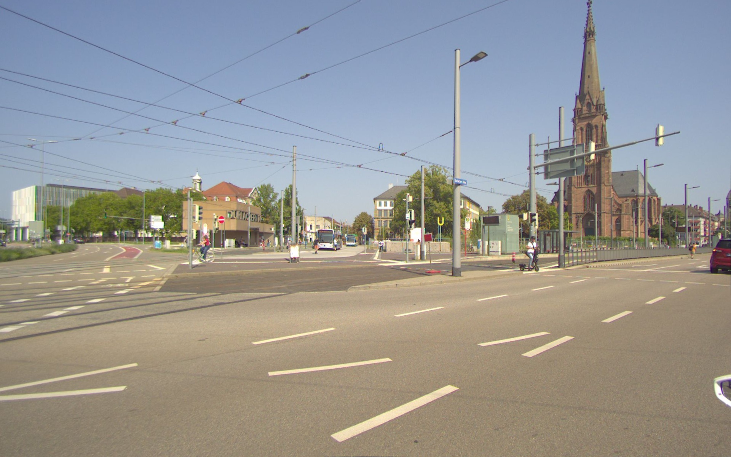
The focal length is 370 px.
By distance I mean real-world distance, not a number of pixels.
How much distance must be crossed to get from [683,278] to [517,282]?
6.00 m

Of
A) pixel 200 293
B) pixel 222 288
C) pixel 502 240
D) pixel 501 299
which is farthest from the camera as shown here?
pixel 502 240

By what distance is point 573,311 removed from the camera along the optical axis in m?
7.43

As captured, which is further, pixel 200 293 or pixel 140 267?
pixel 140 267

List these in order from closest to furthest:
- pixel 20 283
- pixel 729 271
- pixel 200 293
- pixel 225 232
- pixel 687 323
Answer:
pixel 687 323 → pixel 200 293 → pixel 20 283 → pixel 729 271 → pixel 225 232

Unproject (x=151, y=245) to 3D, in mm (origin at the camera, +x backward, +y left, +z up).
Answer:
(-43999, 25446, -1557)

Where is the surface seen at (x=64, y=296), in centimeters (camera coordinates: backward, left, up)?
(-985, 800, -163)

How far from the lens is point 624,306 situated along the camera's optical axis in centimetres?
787

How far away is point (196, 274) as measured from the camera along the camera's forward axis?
15.7m

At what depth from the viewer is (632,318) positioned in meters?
6.80

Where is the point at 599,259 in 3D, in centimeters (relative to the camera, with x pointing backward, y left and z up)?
(-2614, -1613, -188)

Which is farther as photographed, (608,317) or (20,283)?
(20,283)

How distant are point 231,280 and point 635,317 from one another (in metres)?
12.1

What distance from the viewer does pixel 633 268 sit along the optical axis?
18336 millimetres

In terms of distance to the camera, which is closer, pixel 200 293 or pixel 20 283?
pixel 200 293

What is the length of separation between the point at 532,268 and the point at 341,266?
33.1 ft

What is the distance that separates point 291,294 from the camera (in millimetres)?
10364

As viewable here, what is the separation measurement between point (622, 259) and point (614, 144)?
48.9 feet

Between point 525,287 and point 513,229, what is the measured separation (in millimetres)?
31604

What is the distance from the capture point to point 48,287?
37.8ft

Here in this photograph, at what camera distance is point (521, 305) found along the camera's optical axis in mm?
8200

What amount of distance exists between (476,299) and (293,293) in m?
5.02

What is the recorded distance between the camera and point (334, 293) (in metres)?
10.2
